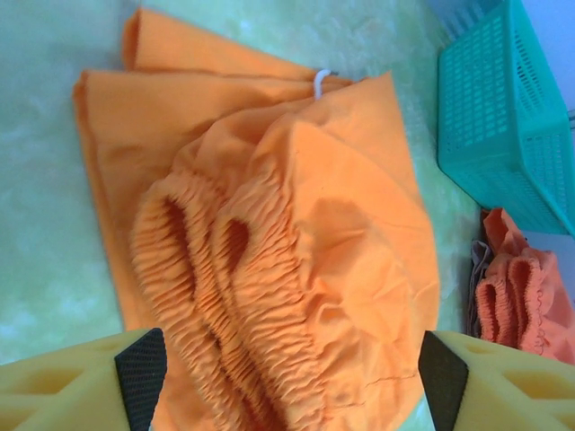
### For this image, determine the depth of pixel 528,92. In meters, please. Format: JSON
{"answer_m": 0.595}

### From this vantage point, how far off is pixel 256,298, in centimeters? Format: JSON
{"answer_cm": 18.0}

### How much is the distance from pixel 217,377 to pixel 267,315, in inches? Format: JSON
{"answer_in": 1.5}

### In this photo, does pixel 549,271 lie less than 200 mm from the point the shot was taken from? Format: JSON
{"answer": false}

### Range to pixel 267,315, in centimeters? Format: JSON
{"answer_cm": 17.9}

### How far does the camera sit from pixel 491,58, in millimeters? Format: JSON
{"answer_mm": 428}

